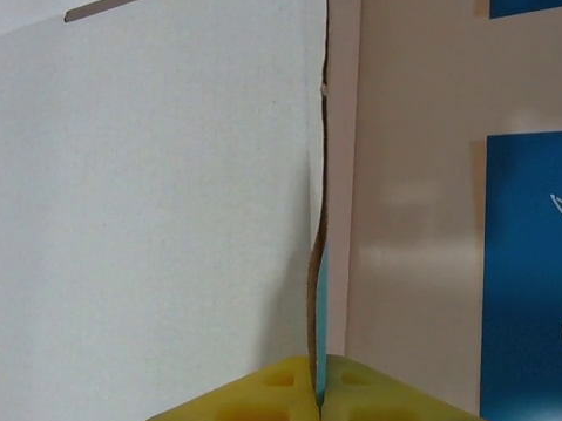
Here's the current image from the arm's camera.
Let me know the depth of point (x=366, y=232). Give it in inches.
Approximately 20 inches
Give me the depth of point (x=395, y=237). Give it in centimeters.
Approximately 50 centimeters
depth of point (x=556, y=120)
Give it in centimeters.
Approximately 43 centimeters
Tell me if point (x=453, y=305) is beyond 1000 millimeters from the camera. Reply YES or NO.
NO
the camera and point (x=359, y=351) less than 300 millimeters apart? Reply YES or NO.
NO
